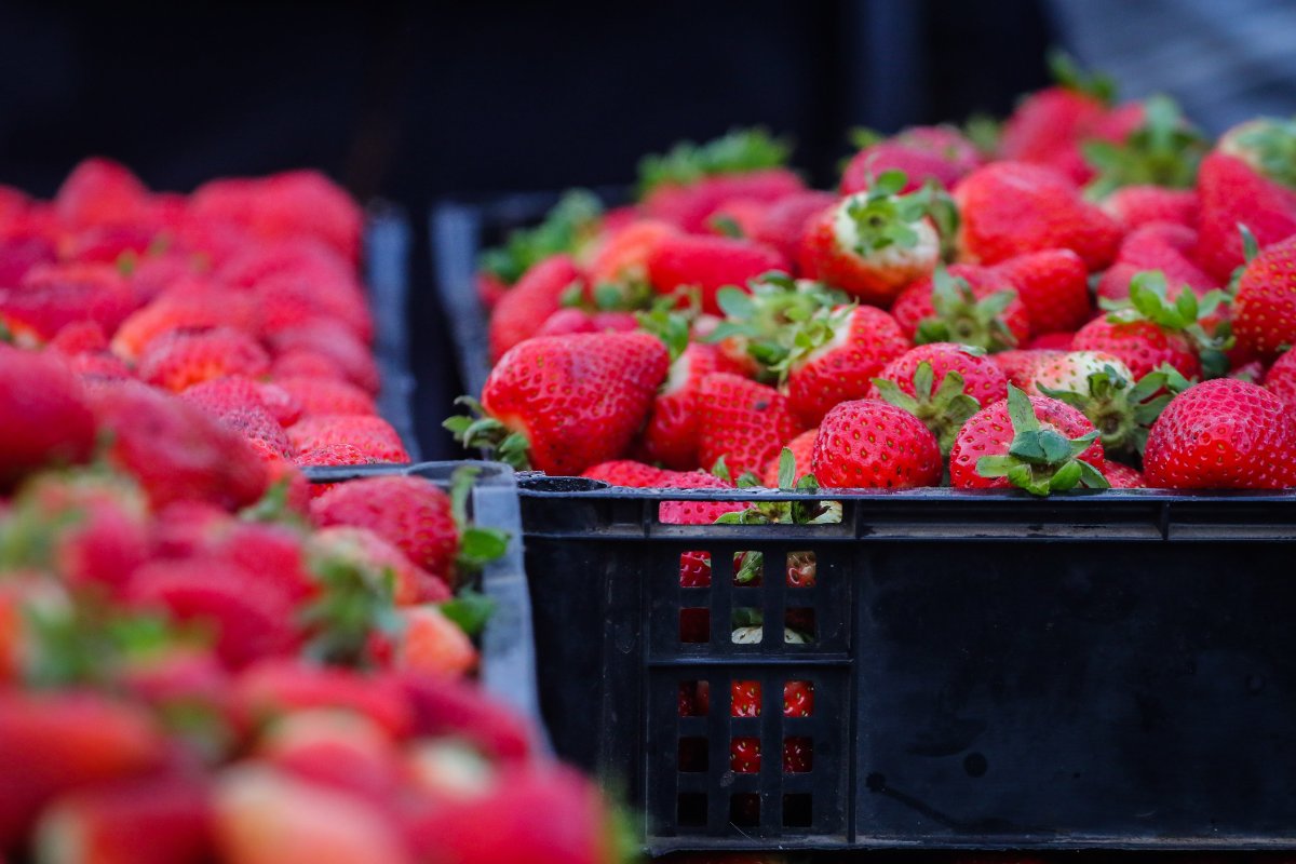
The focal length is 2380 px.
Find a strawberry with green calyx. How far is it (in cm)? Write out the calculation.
Position in the image: (566, 401)
Endpoints: (455, 436), (667, 362)
Apparent size = √((667 − 455)² + (436 − 362)²) = 225 px
Physical size ≈ 5.3 cm
Distance from the camera = focal length × physical size ÷ apparent size = 2380 × 5.3 ÷ 225 = 56.1 cm
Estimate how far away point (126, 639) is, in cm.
34.5
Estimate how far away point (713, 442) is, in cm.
56.5
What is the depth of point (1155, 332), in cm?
56.5
